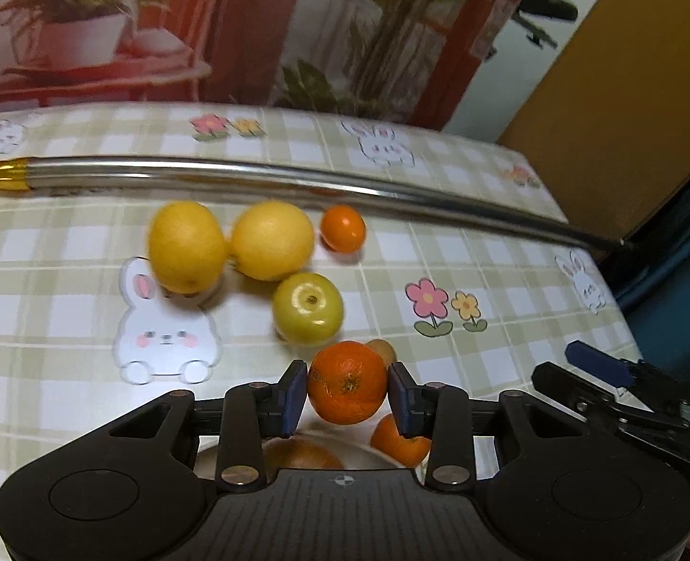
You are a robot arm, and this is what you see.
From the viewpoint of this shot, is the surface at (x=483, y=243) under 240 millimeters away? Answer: Nope
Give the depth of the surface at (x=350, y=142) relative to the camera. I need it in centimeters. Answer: Approx. 37.5 centimeters
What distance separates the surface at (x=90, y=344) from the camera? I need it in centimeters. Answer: Approx. 17.5 centimeters
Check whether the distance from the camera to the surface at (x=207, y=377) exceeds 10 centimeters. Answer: Yep
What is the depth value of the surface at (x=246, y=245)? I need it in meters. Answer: Approx. 0.212 meters
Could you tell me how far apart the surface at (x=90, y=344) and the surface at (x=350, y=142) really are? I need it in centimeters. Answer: Approx. 32.1 centimeters
